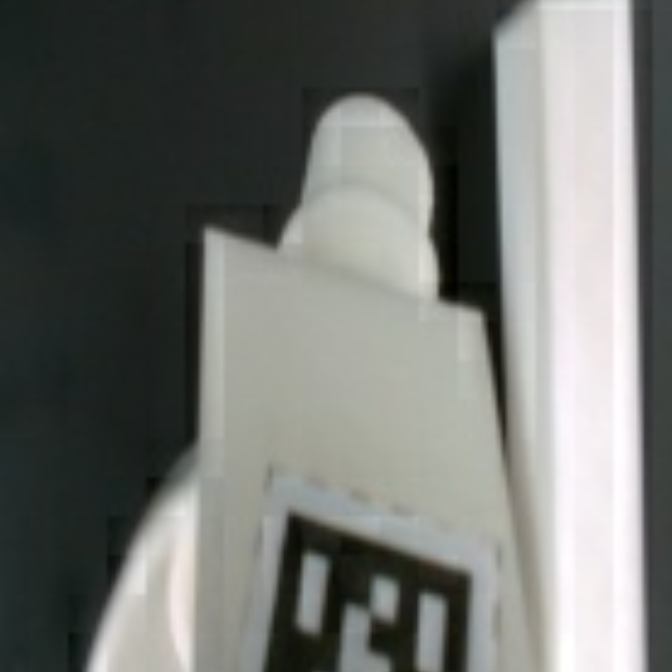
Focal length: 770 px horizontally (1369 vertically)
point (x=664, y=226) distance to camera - 21.0 cm
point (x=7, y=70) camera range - 18.7 cm
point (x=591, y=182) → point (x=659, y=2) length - 5.3 cm
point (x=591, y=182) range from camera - 17.5 cm
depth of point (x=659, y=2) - 20.8 cm
